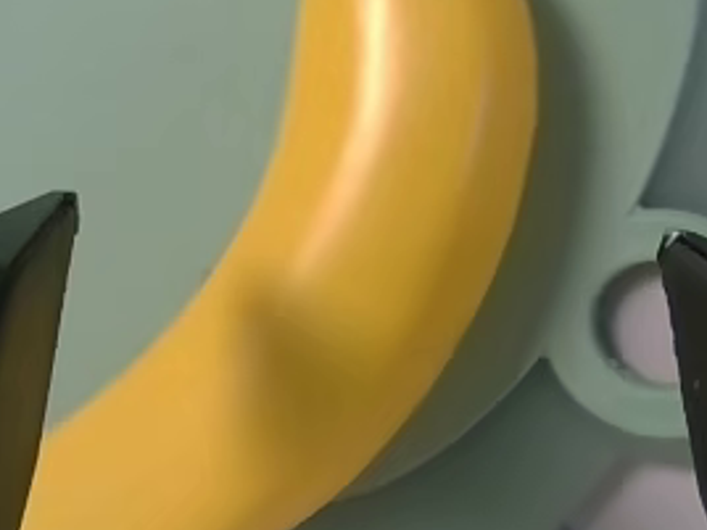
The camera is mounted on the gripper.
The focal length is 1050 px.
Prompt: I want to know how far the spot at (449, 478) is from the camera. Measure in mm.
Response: roughly 176 millimetres

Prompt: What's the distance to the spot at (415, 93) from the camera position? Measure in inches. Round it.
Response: roughly 5 inches

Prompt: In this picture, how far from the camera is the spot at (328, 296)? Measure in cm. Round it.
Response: roughly 14 centimetres

